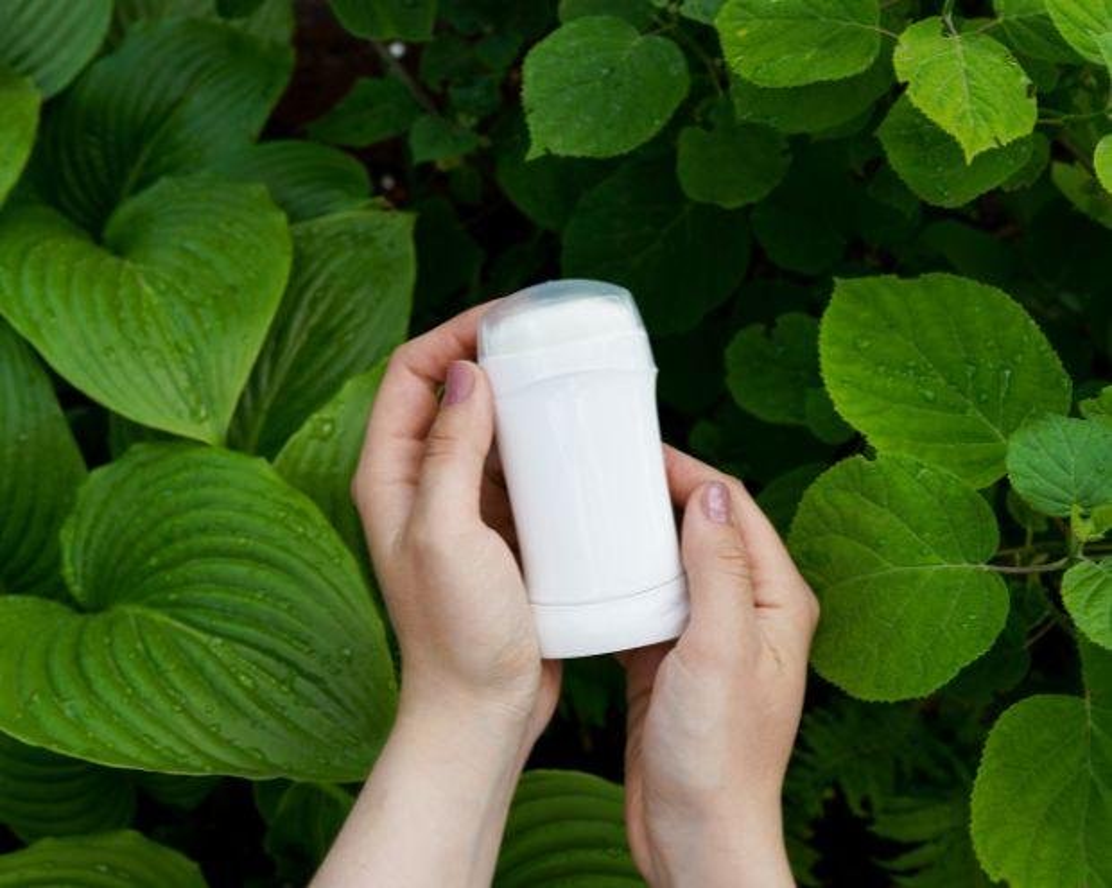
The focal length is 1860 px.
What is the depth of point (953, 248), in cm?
90.4
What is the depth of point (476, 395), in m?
0.634
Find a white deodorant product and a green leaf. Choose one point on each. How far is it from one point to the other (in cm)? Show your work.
White deodorant product: pixel (583, 467), depth ≈ 62.5 cm
Green leaf: pixel (938, 368), depth ≈ 67.0 cm
Offset across the image ≈ 13.3 cm
Depth offset = 67.0 - 62.5 = 4.5 cm
Total distance = sqrt(offset across the image^2 + depth offset^2) = sqrt(13.3^2 + 4.5^2) = 14.0 cm
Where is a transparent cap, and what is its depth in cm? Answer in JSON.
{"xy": [556, 316], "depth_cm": 61.4}
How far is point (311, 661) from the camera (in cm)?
76.1
